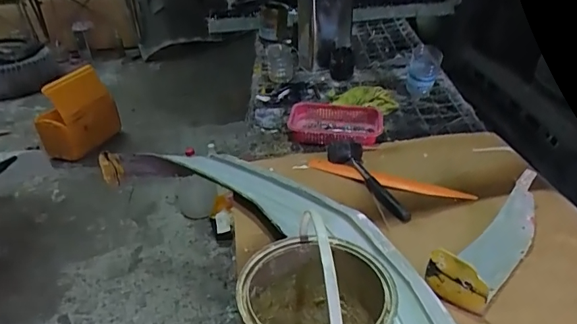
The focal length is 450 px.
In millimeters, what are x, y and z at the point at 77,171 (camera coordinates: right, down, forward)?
(-1065, 48, 2266)

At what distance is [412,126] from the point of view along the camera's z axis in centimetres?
120.8

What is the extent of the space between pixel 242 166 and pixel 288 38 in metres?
0.989

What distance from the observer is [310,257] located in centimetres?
54.9

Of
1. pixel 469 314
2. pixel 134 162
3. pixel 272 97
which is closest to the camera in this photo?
pixel 469 314

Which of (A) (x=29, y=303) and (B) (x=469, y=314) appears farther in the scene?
(A) (x=29, y=303)

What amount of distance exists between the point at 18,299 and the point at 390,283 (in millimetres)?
1638

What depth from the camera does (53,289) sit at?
1687mm

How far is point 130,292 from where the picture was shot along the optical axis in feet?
5.445

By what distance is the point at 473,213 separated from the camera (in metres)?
0.868

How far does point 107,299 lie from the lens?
163.8cm

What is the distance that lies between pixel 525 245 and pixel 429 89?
670mm

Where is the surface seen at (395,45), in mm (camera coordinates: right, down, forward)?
(414, -452, 1738)

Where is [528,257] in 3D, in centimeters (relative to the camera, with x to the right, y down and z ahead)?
(40.0, 16.0, 74.9)

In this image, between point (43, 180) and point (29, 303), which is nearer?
point (29, 303)

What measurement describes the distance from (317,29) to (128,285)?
1.161 m

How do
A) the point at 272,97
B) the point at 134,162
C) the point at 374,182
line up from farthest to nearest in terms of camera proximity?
1. the point at 272,97
2. the point at 134,162
3. the point at 374,182

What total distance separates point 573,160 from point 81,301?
6.563 feet

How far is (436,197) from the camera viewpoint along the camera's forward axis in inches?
36.12

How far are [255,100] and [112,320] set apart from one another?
0.912 m

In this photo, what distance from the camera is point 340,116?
3.921 ft

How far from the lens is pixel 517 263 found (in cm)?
74.2

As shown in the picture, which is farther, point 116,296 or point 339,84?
point 116,296
